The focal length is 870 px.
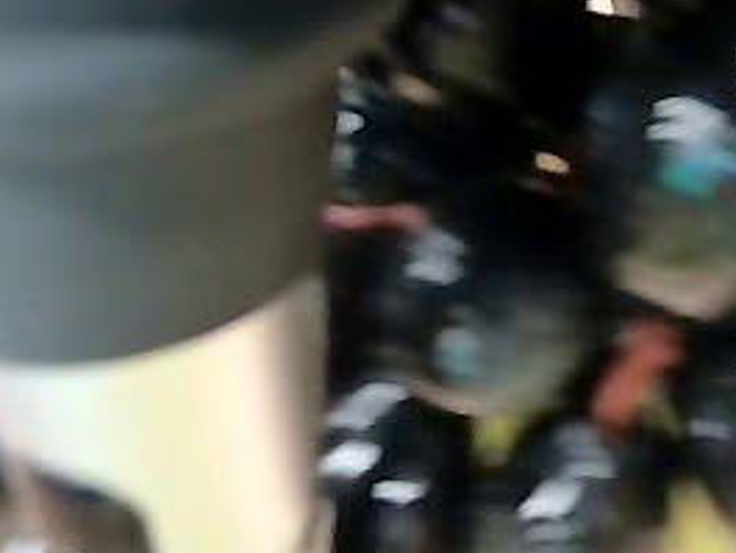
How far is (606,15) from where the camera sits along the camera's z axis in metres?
0.091

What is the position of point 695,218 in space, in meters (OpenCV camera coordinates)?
(0.029, -0.005, 0.075)

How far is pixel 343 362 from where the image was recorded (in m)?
0.103

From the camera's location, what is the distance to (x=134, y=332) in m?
0.071

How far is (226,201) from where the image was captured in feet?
0.212

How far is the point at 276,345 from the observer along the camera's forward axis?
7.2 centimetres

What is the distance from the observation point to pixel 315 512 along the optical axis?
3.36 inches

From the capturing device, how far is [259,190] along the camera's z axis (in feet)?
0.211

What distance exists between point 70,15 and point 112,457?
3.7 cm

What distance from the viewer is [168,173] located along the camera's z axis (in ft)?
0.210

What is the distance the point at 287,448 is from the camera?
0.079 metres

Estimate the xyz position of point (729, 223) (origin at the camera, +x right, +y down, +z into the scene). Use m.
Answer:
(0.032, -0.005, 0.075)

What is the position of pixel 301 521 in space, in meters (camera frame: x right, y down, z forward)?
(-0.005, 0.022, 0.084)
